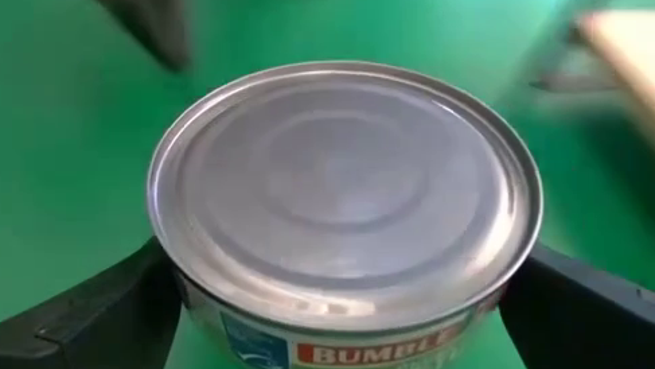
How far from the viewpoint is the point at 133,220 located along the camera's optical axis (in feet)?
0.586

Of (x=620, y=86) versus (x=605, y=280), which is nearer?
(x=605, y=280)

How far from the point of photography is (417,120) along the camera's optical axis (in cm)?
10.4

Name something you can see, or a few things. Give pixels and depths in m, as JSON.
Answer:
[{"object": "silver tin", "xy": [342, 216], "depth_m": 0.088}]

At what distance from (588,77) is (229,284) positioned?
288 millimetres

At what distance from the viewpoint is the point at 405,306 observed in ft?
0.252

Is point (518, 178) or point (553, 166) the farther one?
point (553, 166)

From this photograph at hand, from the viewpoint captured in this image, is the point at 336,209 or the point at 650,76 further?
the point at 650,76

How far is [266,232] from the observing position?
8.5 centimetres

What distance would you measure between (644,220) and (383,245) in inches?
8.17

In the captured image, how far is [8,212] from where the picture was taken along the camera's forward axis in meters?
0.170

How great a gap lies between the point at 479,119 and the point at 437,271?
0.142 feet

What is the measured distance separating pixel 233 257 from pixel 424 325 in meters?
0.036

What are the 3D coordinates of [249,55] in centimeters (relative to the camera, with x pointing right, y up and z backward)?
(-4.5, 7.4, -24.8)

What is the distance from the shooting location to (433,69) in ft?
0.892

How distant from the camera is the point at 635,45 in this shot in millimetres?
224

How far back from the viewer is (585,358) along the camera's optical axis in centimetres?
7.8

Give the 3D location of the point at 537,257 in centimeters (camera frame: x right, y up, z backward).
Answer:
(4.2, -1.5, -9.1)
